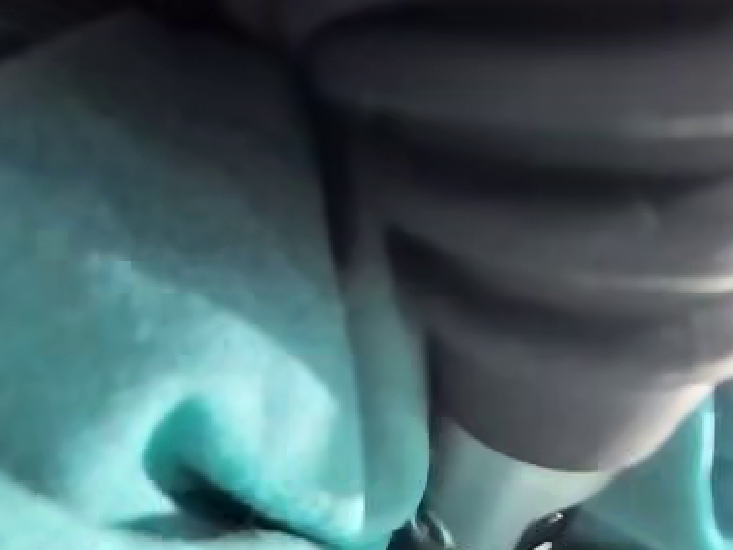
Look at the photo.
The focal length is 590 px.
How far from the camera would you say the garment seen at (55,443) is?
4.7 centimetres
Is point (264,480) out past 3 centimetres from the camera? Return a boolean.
true
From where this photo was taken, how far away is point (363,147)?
6.2 centimetres
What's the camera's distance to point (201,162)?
6.0 centimetres
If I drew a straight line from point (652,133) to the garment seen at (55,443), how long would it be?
5.4 centimetres
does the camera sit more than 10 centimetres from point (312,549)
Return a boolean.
false
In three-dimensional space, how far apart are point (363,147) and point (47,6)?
4.2 centimetres
